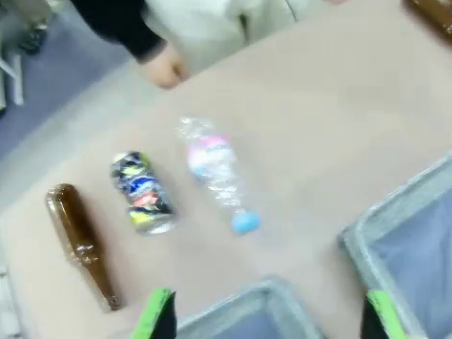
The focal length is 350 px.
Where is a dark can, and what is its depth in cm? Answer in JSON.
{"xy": [142, 193], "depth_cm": 43.2}
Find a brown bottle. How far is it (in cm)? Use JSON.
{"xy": [82, 244], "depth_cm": 43.5}
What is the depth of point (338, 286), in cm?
40.8
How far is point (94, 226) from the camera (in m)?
0.48
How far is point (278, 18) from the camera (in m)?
0.63
